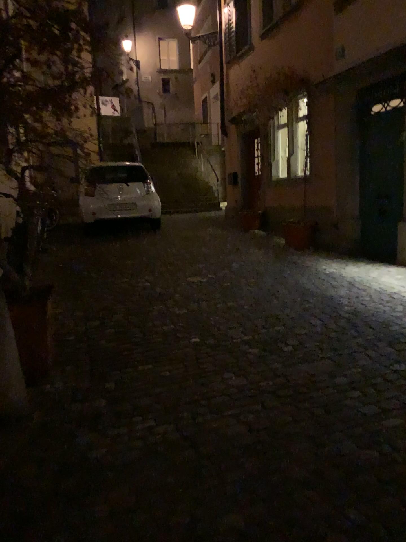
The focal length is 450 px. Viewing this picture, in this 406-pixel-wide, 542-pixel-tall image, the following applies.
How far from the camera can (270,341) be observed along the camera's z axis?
347 cm

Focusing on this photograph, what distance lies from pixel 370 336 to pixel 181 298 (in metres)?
1.94

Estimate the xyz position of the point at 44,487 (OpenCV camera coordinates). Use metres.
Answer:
(-0.70, 0.99, 2.00)

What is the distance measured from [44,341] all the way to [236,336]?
1.48 metres

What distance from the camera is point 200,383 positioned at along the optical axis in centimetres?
288

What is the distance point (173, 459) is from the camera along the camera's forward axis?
2125mm

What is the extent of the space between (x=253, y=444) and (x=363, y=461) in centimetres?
51

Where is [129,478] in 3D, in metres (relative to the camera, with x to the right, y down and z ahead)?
(-0.33, 0.95, 2.01)

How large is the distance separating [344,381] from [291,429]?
63 centimetres

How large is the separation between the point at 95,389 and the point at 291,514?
1564 millimetres

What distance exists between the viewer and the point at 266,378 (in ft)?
9.42

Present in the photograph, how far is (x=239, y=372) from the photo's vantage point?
299 cm

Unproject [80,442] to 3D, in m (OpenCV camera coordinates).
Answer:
(-0.63, 0.92, 2.32)

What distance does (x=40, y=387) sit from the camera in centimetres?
291

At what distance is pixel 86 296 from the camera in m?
4.86

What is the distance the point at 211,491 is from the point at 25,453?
996 millimetres

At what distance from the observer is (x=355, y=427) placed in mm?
2273

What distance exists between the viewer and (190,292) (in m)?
4.83
